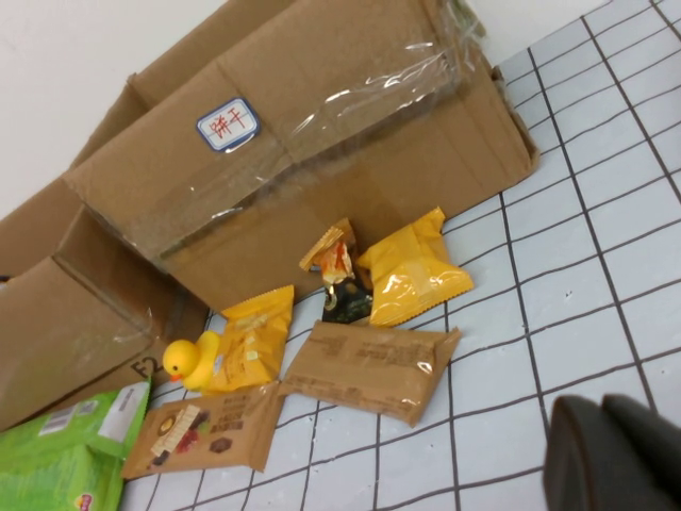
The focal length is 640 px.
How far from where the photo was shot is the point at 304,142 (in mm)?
424

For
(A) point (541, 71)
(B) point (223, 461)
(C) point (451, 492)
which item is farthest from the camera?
(A) point (541, 71)

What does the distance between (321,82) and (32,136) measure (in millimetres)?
413

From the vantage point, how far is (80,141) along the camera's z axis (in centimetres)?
67.7

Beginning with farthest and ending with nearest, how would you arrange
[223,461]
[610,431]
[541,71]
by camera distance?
[541,71]
[223,461]
[610,431]

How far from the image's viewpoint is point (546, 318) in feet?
1.192

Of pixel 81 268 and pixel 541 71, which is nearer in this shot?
pixel 81 268

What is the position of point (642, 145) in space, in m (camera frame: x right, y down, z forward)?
(0.196, -0.080, 0.419)

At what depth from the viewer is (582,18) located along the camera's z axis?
1.895 feet

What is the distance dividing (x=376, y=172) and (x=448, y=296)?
101 millimetres

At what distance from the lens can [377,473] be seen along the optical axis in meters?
0.357

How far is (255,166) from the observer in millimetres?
433

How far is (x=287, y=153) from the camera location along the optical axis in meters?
0.429

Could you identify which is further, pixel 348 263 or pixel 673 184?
pixel 348 263

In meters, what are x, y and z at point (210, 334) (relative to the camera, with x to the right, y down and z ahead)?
(-0.103, 0.053, 0.524)

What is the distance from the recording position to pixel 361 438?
0.381 metres

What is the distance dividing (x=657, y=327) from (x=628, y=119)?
185 millimetres

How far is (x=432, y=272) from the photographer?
0.415 meters

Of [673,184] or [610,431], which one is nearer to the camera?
[610,431]

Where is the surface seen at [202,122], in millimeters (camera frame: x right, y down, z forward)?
(-85, -93, 411)

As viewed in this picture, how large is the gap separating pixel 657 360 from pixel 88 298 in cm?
38.2

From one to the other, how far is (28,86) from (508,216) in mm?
486

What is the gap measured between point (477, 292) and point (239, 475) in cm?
19.4
